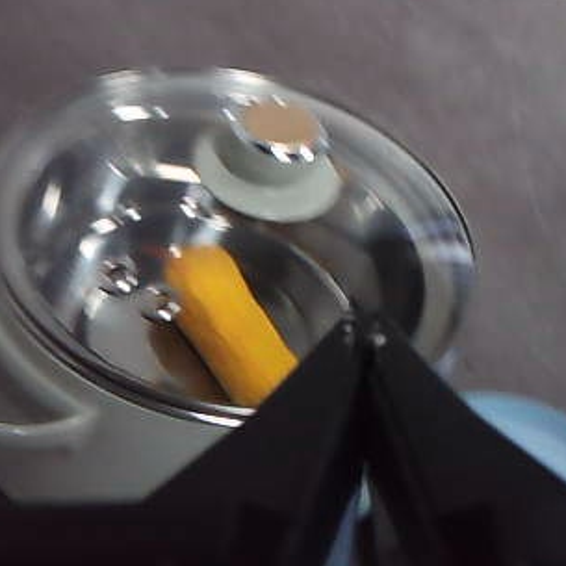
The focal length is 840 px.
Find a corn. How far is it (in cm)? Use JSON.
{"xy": [229, 321], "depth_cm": 43.2}
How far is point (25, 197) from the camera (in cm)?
39.2
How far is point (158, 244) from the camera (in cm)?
49.2
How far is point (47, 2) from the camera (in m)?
0.762
